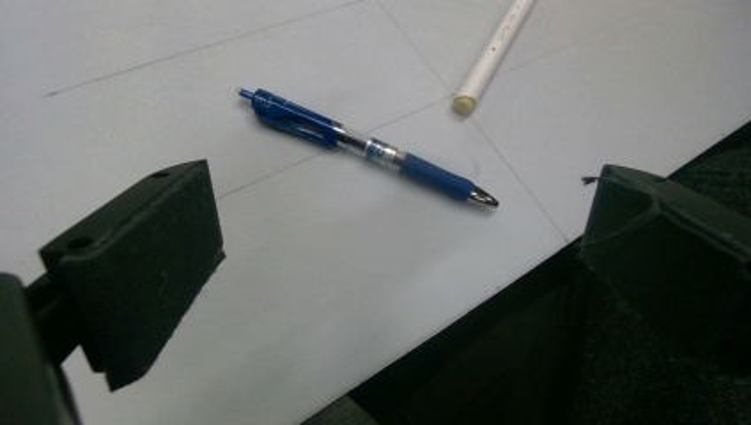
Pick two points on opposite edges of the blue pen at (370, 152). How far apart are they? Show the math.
Actual size: about 15.0 cm
Edge pixels: (241, 97), (497, 206)
Size in the image = sqrt((497 - 241)^2 + (206 - 97)^2) = 278 px
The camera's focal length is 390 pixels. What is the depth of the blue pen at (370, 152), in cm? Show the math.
Depth = focal length * actual size / size in the image = 390 * 15.0 / 278 = 21.0 cm
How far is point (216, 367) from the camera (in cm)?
15.5
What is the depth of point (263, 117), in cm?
20.2
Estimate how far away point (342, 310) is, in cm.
17.2
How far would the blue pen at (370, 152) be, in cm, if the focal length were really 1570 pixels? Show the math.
Depth = focal length * actual size / size in the image = 1570 * 15.0 / 278 = 84.7 cm
